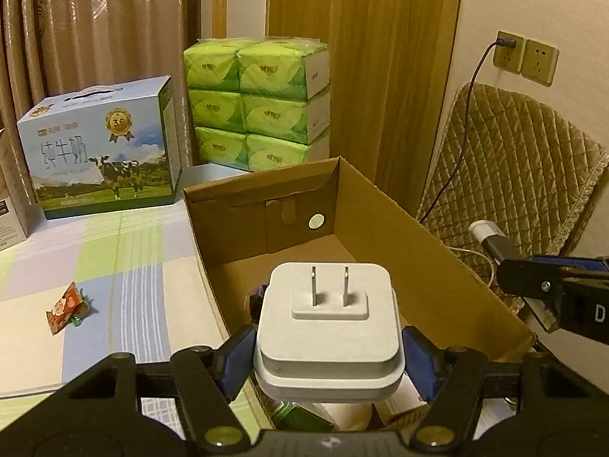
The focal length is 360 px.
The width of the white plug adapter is 5.4 cm.
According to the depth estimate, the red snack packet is 36.4 cm from the camera.
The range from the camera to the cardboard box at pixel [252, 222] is 46.1 cm.
